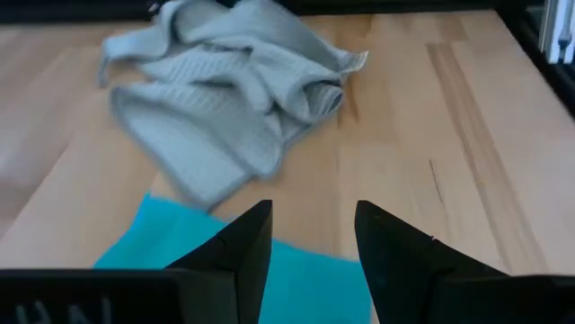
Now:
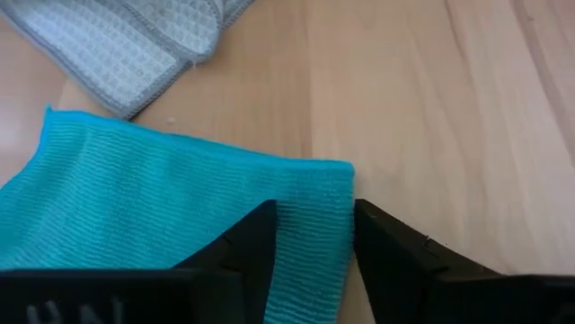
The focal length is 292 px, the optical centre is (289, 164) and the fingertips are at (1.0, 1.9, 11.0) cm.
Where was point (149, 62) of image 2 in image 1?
[224, 171]
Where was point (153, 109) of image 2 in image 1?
[223, 207]
